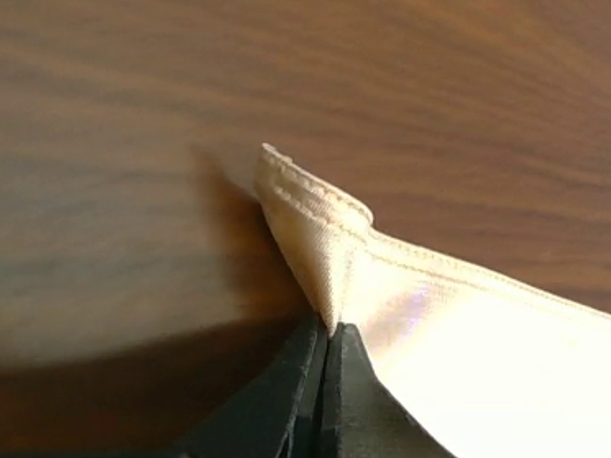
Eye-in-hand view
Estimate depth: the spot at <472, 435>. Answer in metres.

Looking through the camera, the spot at <472, 435> is about 0.185 metres away.

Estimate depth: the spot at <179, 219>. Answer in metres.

Looking through the camera, the spot at <179, 219> is about 0.133 metres away.

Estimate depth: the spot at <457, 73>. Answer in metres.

Looking through the camera, the spot at <457, 73> is about 0.189 metres away.

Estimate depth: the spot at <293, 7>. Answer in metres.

Looking through the camera, the spot at <293, 7> is about 0.151 metres away.

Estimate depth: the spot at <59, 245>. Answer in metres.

Looking through the camera, the spot at <59, 245> is about 0.119 metres away.

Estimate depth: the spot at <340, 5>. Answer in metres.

Looking through the camera, the spot at <340, 5> is about 0.161 metres away.

